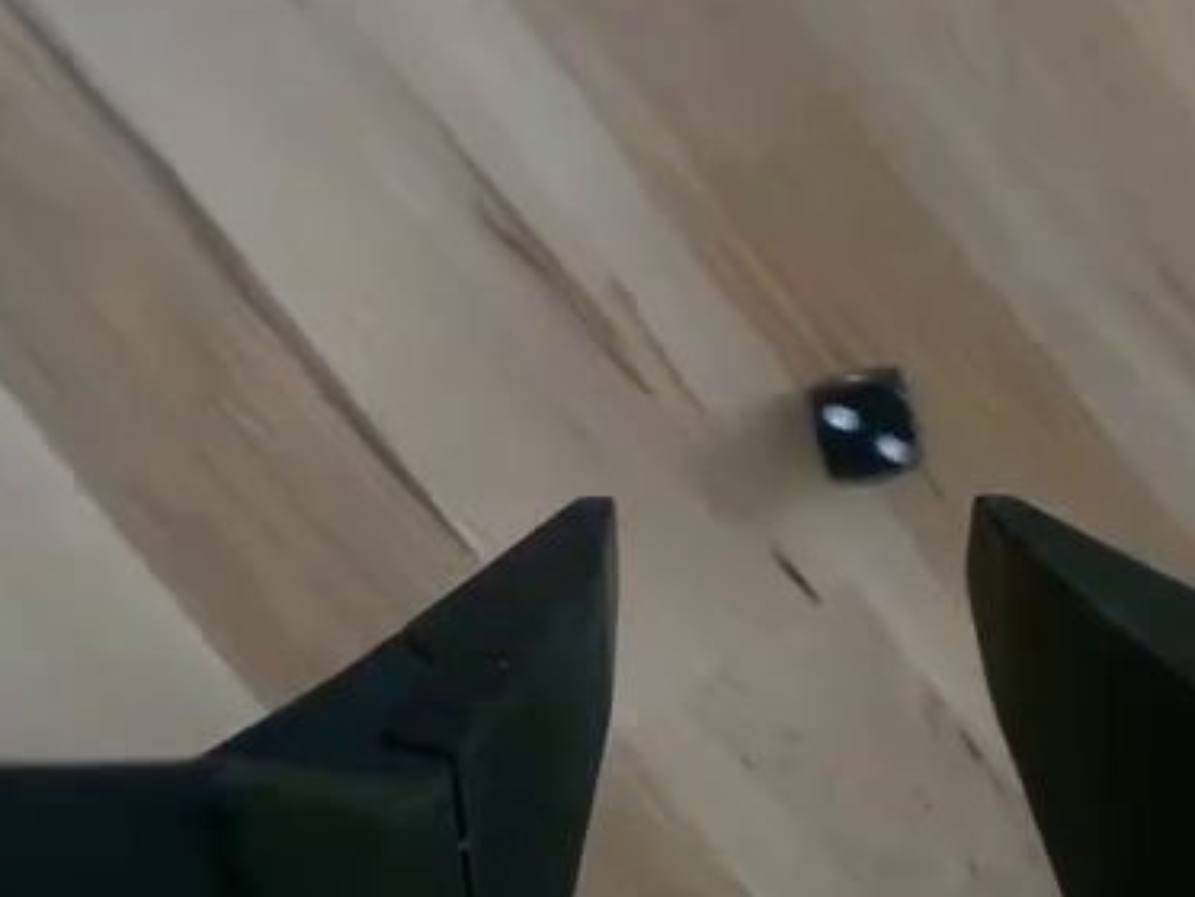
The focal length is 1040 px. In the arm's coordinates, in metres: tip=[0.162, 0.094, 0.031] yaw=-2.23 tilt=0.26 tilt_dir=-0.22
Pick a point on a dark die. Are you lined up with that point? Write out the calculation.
Dark die: at (860, 430)
Going straight down, the gripper lands at: (817, 448)
Gap right in the image ≈ 0.006 m
Gap up in the image ≈ 0.002 m
Image right, in the arm's axes = (cos(yaw), sin(yaw)) = (cos(-2.23), sin(-2.23)) = (-0.612, -0.790)
Image up, in the arm's axes = (-sin(yaw), cos(yaw)) = (0.790, -0.612)
Move = gap right * image right + gap up * image up = 0.006 * (-0.612, -0.790) + 0.002 * (0.790, -0.612) = (-0.002, -0.006) m
New position = tip + move = (0.162, 0.094) + (-0.002, -0.006) = (0.160, 0.088) m
Distance to move = sqrt((-0.002)^2 + (-0.006)^2) = 0.006 m
Lined up (within 0.02 m)? 0.006 < 0.02, so yes
